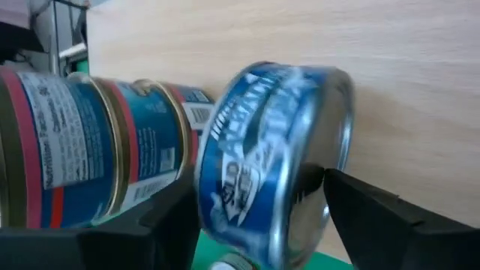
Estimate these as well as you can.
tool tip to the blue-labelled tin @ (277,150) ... 4.0 centimeters
